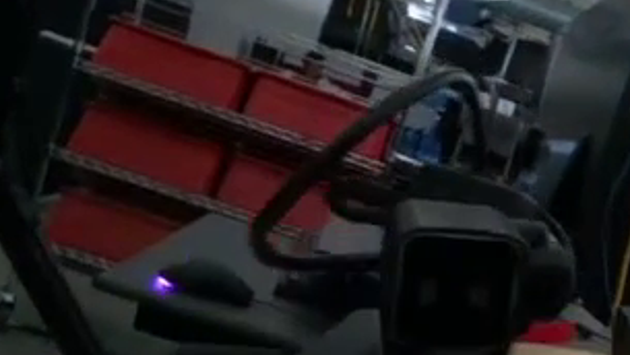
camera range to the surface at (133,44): 2.8 meters
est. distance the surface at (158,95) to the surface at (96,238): 0.6 meters
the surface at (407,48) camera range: 5.2 meters
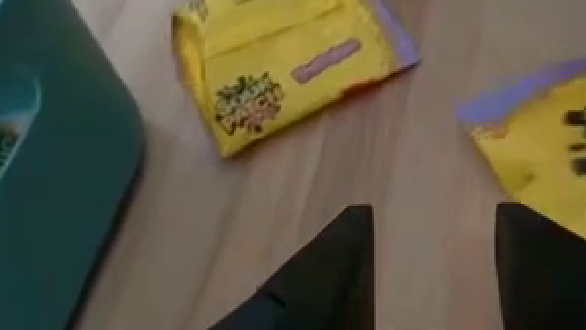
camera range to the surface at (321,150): 0.2 meters
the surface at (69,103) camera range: 0.2 meters
